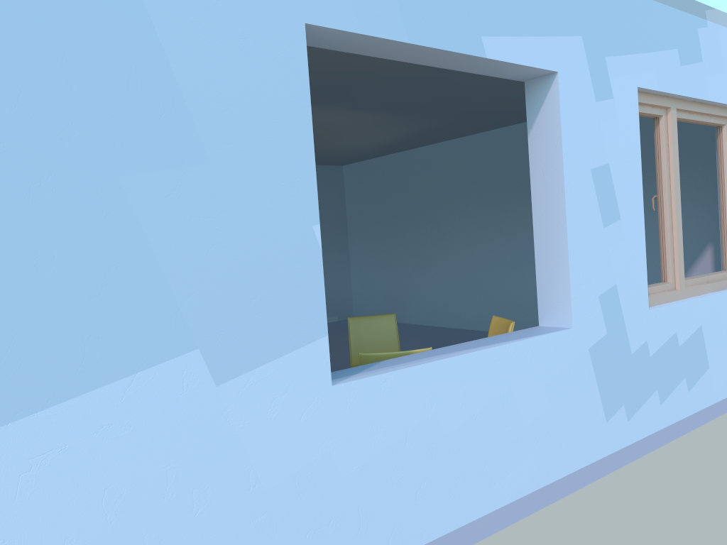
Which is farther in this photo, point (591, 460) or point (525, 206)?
point (525, 206)

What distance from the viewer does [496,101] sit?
613 cm

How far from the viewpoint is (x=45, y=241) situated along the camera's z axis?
1655 millimetres

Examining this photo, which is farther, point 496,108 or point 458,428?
point 496,108

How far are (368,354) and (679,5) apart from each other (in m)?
2.95

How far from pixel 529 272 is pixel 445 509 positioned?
508 centimetres

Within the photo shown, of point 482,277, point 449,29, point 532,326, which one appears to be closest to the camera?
point 449,29

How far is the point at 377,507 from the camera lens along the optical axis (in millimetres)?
2346

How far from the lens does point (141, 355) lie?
1809 mm

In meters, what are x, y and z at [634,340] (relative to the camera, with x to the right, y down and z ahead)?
(1.51, 0.38, 3.50)

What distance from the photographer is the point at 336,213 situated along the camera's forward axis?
1014 cm

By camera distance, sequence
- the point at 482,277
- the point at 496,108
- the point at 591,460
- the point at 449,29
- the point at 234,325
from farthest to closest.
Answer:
1. the point at 482,277
2. the point at 496,108
3. the point at 591,460
4. the point at 449,29
5. the point at 234,325

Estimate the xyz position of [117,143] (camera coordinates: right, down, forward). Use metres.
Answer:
(-0.69, -0.36, 1.77)

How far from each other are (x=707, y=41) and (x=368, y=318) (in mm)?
2892

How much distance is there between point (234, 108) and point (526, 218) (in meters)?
5.80

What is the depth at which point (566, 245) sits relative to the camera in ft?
10.3

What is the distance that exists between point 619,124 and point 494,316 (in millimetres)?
1321

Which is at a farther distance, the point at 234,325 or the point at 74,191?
the point at 234,325

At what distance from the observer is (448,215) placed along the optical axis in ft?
27.3

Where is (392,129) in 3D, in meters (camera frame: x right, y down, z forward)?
(0.34, -1.65, 7.26)

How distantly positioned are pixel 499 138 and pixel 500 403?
5486 millimetres

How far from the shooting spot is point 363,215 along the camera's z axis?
9873mm

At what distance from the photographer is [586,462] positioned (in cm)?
320
